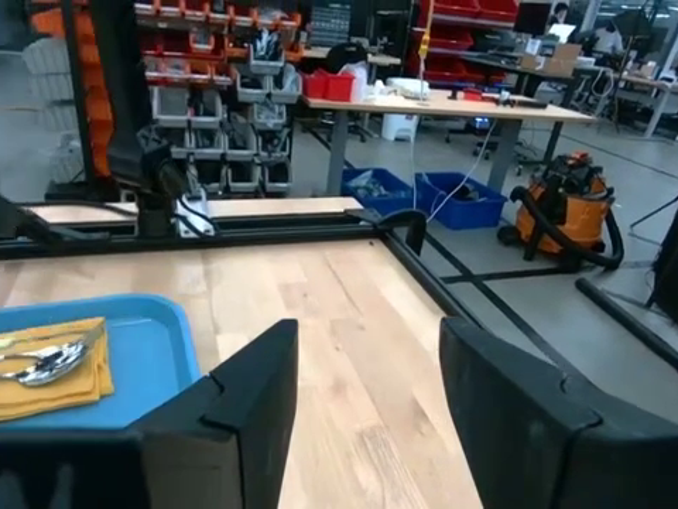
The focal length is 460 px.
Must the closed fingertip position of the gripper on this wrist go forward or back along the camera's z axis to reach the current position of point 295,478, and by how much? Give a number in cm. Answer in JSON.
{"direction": "forward", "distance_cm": 26.1}

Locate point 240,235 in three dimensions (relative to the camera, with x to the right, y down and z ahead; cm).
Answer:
(-15.2, -2.9, 70.1)

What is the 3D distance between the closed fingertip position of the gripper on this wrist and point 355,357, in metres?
0.41

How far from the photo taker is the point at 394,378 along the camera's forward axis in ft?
1.60

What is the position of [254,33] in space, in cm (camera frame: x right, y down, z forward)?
(-37.1, -96.8, 198.8)

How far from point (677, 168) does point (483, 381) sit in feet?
18.37

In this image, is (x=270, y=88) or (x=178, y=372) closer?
(x=178, y=372)

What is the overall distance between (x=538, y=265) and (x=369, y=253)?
7.131 ft

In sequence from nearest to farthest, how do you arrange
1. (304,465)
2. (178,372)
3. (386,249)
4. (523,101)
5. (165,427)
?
(165,427)
(304,465)
(178,372)
(386,249)
(523,101)

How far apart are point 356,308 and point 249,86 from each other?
5.715 feet

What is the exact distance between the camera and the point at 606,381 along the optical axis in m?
1.83

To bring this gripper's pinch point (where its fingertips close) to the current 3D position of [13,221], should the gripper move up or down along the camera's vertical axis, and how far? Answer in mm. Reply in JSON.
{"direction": "up", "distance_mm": 48}

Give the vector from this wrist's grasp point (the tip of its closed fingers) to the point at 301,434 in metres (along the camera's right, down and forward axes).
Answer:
(-0.041, 0.143, 0.299)

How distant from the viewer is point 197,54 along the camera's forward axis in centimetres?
202.3

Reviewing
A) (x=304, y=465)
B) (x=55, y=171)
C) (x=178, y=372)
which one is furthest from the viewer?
(x=55, y=171)

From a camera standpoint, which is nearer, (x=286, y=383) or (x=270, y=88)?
(x=286, y=383)

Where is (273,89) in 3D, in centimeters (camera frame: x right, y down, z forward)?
(-30.2, -74.8, 207.2)

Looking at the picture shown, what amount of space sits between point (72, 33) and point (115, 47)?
1.97 m

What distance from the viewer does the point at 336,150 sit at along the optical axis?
2672mm

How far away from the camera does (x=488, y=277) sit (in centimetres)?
241.7

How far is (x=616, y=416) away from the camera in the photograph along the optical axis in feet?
0.20

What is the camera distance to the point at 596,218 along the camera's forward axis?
250.6 cm

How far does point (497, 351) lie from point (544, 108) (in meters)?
3.14

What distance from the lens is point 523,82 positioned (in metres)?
3.78

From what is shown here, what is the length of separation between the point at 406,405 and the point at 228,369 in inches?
16.24

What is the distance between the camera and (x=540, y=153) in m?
4.23

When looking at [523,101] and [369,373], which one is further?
[523,101]
